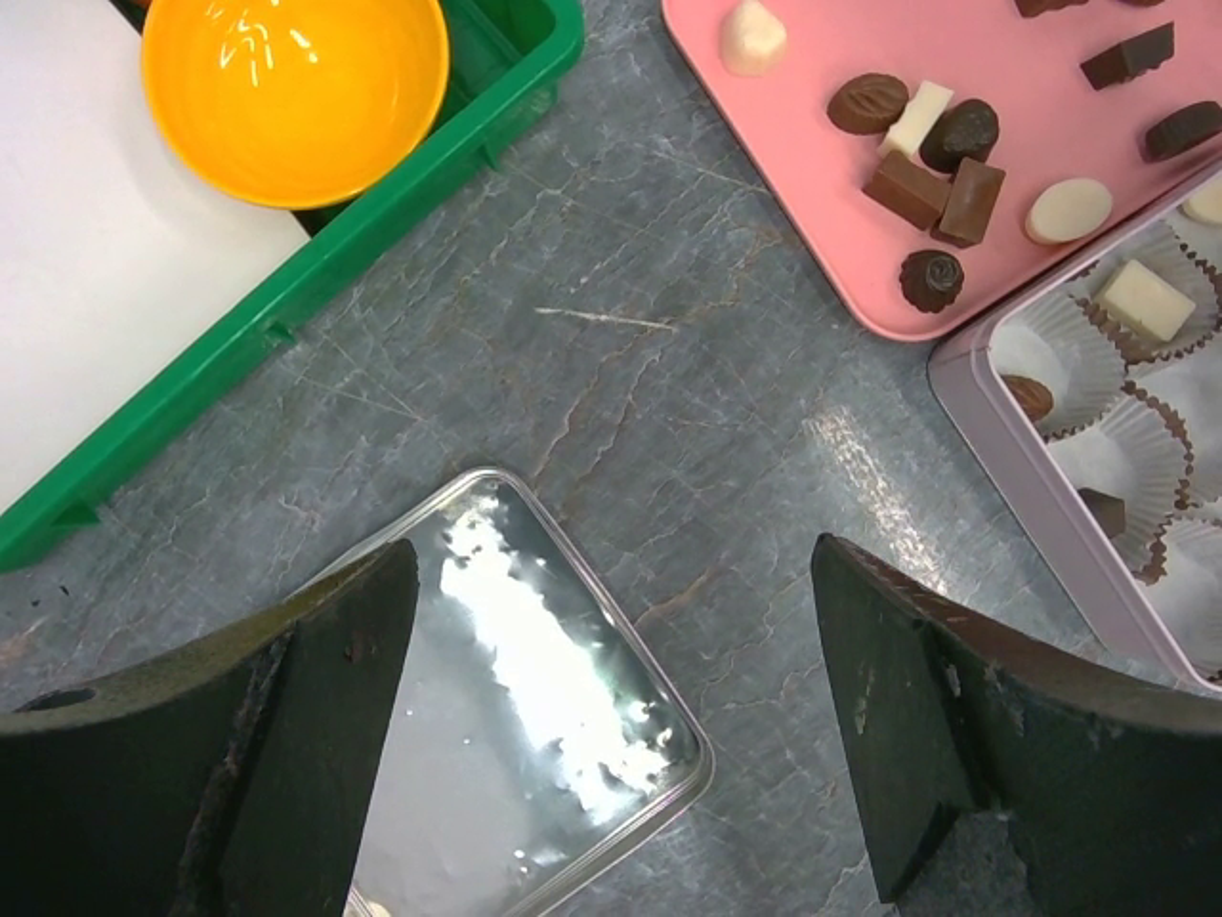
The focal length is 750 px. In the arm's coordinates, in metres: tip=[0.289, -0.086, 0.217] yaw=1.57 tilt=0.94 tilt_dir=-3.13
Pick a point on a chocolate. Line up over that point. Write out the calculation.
Chocolate: at (965, 132)
Where the gripper would land: (628, 524)
Offset right in the picture ≈ 0.156 m
Offset up in the picture ≈ 0.178 m
Picture right, in the arm's axes = (cos(yaw), sin(yaw)) = (cos(1.57), sin(1.57)) = (0.001, 1.000)
Picture up, in the arm's axes = (-sin(yaw), cos(yaw)) = (-1.000, 0.001)
Move = offset right × picture right + offset up × picture up = 0.156 × (0.001, 1.000) + 0.178 × (-1.000, 0.001) = (-0.178, 0.156) m
Target = tip + move = (0.289, -0.086) + (-0.178, 0.156) = (0.111, 0.070) m
Distance to move = √((-0.178)² + 0.156²) = 0.237 m
Already lined up (within 0.02 m)? 0.237 ≥ 0.02, so no
